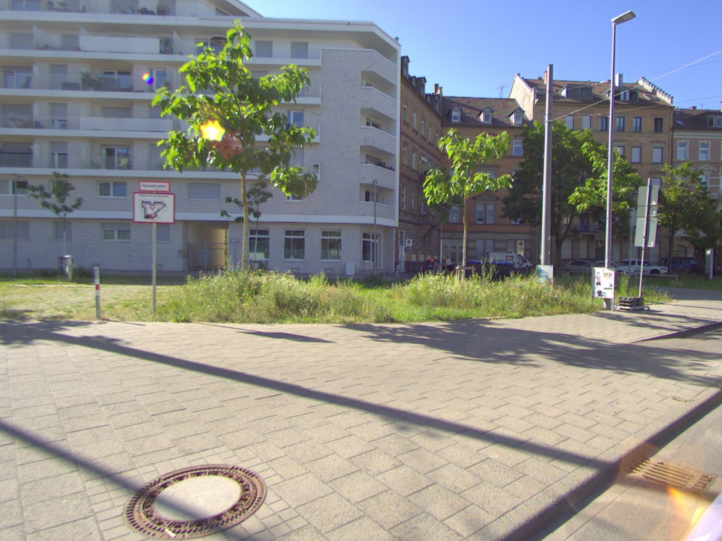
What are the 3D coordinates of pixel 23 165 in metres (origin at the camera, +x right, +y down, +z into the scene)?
(-24.61, -7.36, 33.76)

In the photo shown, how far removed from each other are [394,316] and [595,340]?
12.6ft

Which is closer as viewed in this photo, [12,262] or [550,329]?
[550,329]

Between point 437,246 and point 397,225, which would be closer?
point 397,225

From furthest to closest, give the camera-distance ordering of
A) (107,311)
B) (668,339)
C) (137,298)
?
(137,298)
(107,311)
(668,339)

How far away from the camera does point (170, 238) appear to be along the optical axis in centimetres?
3485

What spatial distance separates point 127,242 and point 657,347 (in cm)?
3570

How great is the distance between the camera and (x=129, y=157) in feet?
110

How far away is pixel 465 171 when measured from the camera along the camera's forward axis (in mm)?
13413

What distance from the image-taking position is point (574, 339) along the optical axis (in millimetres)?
8010

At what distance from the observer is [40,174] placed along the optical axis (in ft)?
113

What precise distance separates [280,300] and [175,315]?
2140 mm

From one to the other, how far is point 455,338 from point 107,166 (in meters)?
33.9

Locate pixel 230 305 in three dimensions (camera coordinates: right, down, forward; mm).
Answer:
(-2869, 740, 10010)

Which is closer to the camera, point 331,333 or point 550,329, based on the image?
point 331,333

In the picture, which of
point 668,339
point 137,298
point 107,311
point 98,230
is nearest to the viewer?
point 668,339

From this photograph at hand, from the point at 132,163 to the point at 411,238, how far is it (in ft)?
71.7

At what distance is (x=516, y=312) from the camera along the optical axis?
35.5ft

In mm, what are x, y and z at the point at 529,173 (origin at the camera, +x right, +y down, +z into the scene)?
(12221, -6742, 32024)

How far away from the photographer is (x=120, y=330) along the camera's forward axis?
24.4 feet

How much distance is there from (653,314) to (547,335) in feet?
19.8

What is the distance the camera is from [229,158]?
32.0 ft

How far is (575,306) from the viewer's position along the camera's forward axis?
39.8ft
